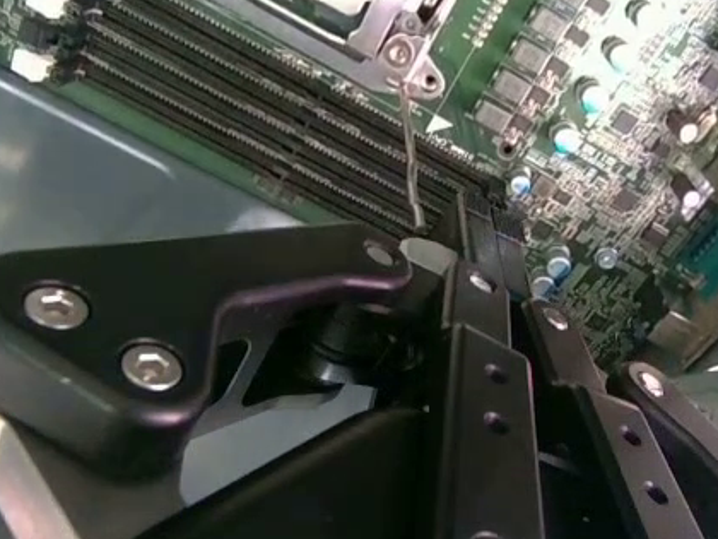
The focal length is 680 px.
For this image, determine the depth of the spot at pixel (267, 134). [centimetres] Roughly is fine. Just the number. 22
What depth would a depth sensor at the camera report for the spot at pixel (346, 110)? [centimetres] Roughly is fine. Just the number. 21
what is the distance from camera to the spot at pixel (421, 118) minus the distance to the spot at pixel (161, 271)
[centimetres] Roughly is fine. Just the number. 12
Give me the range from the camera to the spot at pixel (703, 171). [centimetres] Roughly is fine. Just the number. 20
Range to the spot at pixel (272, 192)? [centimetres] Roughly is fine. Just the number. 23
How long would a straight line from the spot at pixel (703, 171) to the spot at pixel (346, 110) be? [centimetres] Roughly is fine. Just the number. 11
